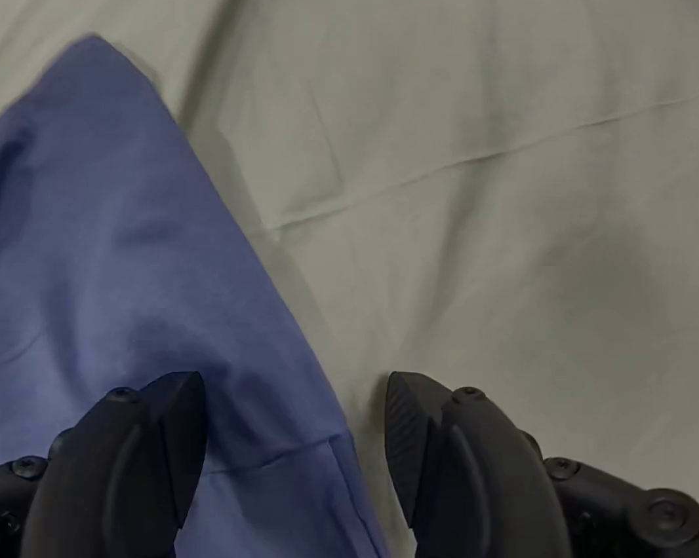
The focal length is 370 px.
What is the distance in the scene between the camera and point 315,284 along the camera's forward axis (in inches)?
4.67

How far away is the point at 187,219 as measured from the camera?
148mm

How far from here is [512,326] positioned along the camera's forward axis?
0.395ft

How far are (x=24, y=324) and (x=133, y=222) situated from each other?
0.099 meters

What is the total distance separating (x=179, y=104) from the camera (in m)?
0.126

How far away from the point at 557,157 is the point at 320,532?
0.160 meters

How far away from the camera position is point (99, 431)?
0.286 feet

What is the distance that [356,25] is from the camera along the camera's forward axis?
0.136 meters

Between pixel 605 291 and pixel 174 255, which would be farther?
pixel 174 255

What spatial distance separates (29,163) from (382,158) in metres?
0.206

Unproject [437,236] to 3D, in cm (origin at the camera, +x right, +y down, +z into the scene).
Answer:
(3.0, -1.4, 12.3)

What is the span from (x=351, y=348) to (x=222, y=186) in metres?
0.070

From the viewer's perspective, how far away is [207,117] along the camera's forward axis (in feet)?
0.413

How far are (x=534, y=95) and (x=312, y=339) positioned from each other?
13.3 cm

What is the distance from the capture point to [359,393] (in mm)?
115

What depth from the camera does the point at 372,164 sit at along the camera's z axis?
0.126m

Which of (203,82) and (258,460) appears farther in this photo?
(258,460)

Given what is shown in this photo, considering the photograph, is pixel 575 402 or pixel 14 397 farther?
pixel 14 397

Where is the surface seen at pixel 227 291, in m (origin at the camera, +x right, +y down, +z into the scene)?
(-0.052, 0.006, 0.154)

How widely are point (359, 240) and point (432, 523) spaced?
0.313 ft

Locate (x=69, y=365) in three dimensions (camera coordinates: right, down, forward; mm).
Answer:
(-137, 49, 149)
